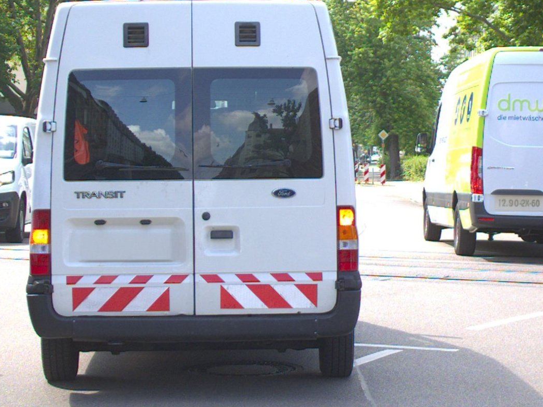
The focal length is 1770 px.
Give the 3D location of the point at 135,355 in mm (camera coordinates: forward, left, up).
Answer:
(10823, 831, -921)

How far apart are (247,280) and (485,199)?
11429mm

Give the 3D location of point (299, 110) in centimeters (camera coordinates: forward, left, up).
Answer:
(1265, -20, 67)

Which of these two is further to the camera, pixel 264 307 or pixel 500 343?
pixel 500 343

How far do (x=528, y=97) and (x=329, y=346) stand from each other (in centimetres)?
1090

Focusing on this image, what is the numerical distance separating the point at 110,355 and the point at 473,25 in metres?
58.9

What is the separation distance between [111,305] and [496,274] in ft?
32.1

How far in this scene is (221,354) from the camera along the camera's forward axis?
10.6m

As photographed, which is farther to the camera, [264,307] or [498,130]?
[498,130]

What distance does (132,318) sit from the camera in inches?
398

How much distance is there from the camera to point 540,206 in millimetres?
20993

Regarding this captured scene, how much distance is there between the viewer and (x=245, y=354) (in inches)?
412

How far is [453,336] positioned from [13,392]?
4.20 meters

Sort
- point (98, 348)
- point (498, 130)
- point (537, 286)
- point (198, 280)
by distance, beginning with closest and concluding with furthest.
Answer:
point (198, 280)
point (98, 348)
point (537, 286)
point (498, 130)

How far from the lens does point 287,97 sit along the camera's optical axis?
41.3 ft

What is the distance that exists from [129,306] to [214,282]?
50cm

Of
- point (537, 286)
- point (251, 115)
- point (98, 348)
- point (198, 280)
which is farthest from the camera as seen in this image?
point (537, 286)

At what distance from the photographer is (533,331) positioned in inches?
542

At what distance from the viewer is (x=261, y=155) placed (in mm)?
12684

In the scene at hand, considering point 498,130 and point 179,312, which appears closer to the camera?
point 179,312

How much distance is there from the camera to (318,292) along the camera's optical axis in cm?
1005

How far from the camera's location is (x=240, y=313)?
33.0 ft

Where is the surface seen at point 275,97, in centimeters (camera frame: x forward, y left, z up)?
(1254, -3, 75)
